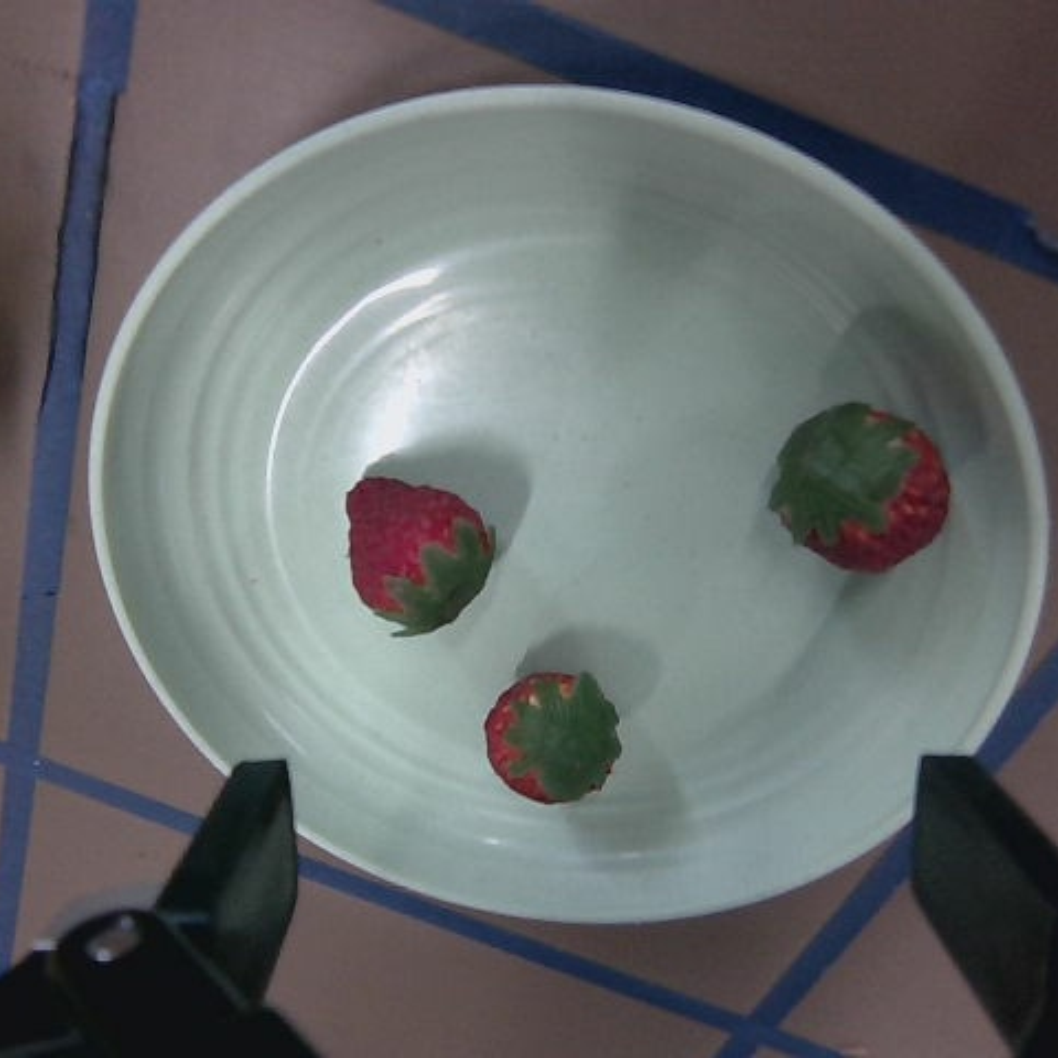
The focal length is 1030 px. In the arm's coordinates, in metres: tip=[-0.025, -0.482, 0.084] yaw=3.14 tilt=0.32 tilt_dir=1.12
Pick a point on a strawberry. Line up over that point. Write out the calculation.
Strawberry: at (858, 494)
Going straight down, the gripper lands at: (635, 533)
Error right in the image: about 0.042 m
Error up in the image: about 0.025 m
Image right, in the arm's axes = (cos(yaw), sin(yaw)) = (cos(3.14), sin(3.14)) = (-1.000, 0.002)
Image up, in the arm's axes = (-sin(yaw), cos(yaw)) = (-0.002, -1.000)
Move = error right * image right + error up * image up = 0.042 * (-1.000, 0.002) + 0.025 * (-0.002, -1.000) = (-0.042, -0.025) m
Goal = tip + move = (-0.025, -0.482) + (-0.042, -0.025) = (-0.067, -0.507) m
Distance to move = sqrt((-0.042)^2 + (-0.025)^2) = 0.049 m
Already lined up (within 0.02 m)? 0.049 >= 0.02, so no
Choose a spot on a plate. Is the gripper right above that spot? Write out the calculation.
Plate: at (565, 307)
Going straight down, the gripper lands at: (635, 533)
Error right in the image: about -0.014 m
Error up in the image: about 0.051 m
Image right, in the arm's axes = (cos(yaw), sin(yaw)) = (cos(3.14), sin(3.14)) = (-1.000, 0.002)
Image up, in the arm's axes = (-sin(yaw), cos(yaw)) = (-0.002, -1.000)
Move = error right * image right + error up * image up = -0.014 * (-1.000, 0.002) + 0.051 * (-0.002, -1.000) = (0.014, -0.051) m
Goal = tip + move = (-0.025, -0.482) + (0.014, -0.051) = (-0.011, -0.533) m
Distance to move = sqrt(0.014^2 + (-0.051)^2) = 0.053 m
Lined up (within 0.02 m)? 0.053 >= 0.02, so no
